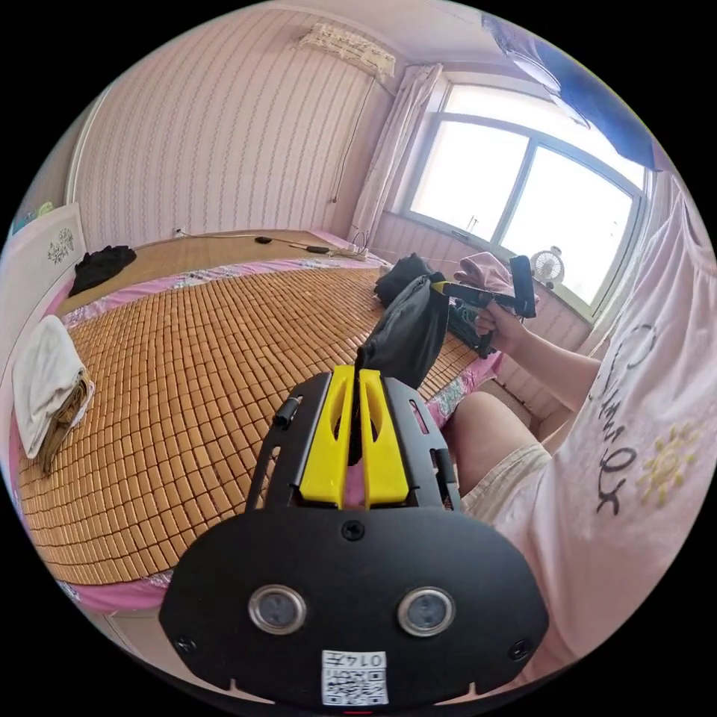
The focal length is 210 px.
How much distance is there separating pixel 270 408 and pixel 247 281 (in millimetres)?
712

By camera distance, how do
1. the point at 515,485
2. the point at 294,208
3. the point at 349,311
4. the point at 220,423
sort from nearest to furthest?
the point at 515,485, the point at 220,423, the point at 349,311, the point at 294,208

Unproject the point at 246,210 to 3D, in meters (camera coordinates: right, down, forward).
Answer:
(-1.128, -1.525, 1.535)

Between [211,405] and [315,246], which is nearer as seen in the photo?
[211,405]

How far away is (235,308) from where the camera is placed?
0.679 m

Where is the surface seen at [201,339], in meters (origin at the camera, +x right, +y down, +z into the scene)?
(-0.481, -0.081, 0.523)

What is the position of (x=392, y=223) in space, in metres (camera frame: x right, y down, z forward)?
(0.366, -1.690, 2.149)

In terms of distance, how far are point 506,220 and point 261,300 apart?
221.7 cm

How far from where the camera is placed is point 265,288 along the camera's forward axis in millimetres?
829

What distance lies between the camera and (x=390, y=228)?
2191 mm

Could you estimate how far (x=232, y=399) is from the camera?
42.5cm

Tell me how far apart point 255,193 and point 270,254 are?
3.555 feet

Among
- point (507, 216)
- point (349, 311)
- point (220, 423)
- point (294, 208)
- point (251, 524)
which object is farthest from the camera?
point (294, 208)

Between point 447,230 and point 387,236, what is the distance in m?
0.733

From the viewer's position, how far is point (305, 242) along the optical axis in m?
1.572

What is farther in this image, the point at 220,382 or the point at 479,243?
the point at 479,243

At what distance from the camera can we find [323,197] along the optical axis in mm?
1957

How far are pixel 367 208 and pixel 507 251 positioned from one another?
5.281ft

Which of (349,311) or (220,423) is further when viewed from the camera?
(349,311)

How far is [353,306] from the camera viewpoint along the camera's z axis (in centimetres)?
90.6

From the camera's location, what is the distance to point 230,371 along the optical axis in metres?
0.478

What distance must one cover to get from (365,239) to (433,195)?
0.981 meters

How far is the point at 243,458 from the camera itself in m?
0.341
